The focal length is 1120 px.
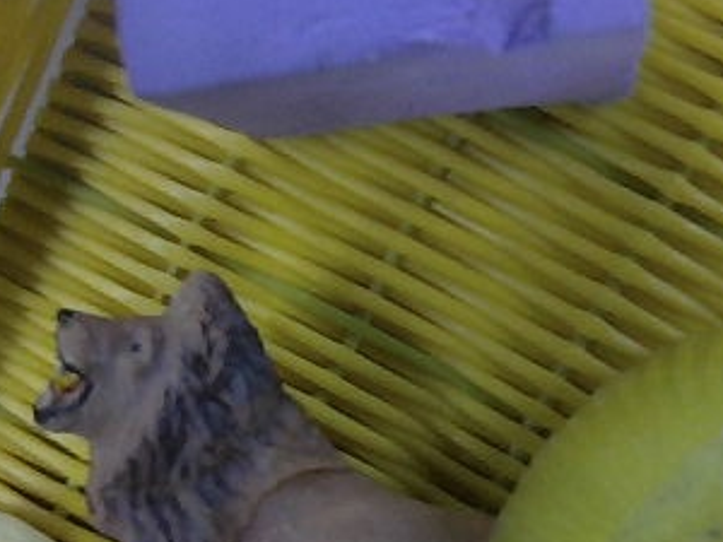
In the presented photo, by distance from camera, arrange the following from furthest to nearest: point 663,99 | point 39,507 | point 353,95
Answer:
point 39,507
point 663,99
point 353,95

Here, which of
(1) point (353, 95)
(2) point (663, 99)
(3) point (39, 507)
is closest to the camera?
(1) point (353, 95)

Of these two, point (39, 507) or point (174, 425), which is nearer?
point (174, 425)

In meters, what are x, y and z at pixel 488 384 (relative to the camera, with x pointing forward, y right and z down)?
(0.188, 0.021, 0.019)

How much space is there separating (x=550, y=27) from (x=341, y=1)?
0.024 m

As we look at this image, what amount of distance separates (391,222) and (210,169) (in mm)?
33

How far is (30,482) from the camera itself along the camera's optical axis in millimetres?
204

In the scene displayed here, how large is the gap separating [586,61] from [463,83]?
18 mm

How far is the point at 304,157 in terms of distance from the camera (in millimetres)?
193

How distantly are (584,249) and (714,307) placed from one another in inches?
0.91

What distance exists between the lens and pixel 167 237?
0.656 feet

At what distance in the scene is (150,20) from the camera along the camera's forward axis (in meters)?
0.135

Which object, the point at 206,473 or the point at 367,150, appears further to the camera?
the point at 367,150

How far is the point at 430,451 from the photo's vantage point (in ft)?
0.625

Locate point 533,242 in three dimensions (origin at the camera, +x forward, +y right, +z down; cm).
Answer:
(18.7, 2.9, -0.5)

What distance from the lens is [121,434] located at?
16.6 centimetres

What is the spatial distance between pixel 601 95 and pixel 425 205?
3.5 centimetres

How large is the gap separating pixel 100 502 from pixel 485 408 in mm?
65

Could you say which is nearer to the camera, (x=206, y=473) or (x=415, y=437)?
(x=206, y=473)

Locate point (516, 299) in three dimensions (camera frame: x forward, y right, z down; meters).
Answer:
(0.187, 0.026, 0.005)

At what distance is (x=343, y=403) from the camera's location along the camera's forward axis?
0.195 m

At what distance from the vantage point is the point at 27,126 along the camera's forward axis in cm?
20.5

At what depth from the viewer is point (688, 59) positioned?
18.2cm
